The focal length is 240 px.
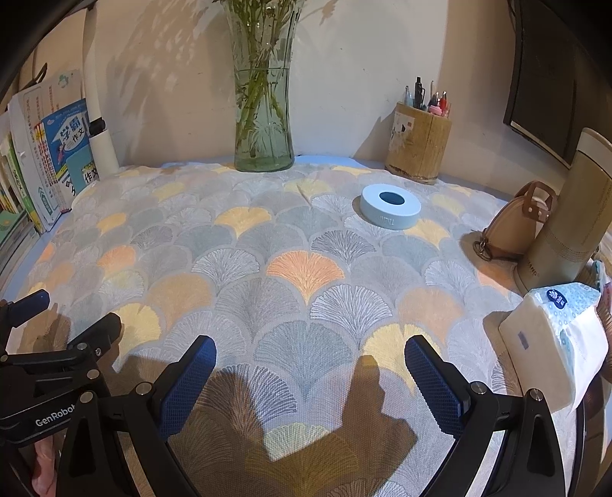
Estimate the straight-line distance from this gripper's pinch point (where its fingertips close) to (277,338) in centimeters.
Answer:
2.5

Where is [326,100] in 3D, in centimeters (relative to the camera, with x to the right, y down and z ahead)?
(2.8, -27.5, 31.0)

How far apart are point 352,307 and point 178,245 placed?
16.3 centimetres

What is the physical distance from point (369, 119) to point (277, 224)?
27.4cm

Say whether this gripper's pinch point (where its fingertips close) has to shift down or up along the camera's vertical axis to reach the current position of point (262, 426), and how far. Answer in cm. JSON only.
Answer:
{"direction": "down", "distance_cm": 4.7}

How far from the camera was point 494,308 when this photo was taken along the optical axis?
0.160 metres

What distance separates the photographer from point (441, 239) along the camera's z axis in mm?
221

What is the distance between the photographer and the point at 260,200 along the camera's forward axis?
0.820ft

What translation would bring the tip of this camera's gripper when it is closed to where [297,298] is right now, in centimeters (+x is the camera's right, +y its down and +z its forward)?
(-0.9, -1.7, 3.5)

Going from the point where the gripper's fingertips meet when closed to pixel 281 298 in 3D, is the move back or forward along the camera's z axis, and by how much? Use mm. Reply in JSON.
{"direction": "forward", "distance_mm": 34}

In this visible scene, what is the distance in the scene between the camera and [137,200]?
25.5 cm

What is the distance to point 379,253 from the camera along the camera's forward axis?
20.1 cm

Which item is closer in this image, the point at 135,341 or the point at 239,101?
the point at 135,341

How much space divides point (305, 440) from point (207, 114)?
45.4cm

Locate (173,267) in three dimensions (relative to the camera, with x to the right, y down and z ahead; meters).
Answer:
(-0.115, -0.002, 0.177)

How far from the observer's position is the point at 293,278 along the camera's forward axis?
17.6cm

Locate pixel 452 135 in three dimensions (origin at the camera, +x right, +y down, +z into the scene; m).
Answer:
(0.271, -0.254, 0.330)

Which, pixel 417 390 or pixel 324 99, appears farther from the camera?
pixel 324 99

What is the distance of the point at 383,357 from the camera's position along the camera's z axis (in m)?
0.135

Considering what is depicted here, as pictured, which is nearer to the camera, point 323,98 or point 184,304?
point 184,304

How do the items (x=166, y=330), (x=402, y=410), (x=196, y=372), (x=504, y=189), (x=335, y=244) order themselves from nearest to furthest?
(x=196, y=372)
(x=402, y=410)
(x=166, y=330)
(x=335, y=244)
(x=504, y=189)

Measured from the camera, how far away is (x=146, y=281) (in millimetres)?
165

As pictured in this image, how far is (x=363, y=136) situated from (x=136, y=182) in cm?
39.0

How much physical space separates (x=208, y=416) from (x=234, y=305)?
7.8cm

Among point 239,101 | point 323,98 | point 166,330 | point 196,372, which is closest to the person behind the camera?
point 196,372

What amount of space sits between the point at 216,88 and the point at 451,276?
42.8 cm

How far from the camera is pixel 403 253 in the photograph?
0.203m
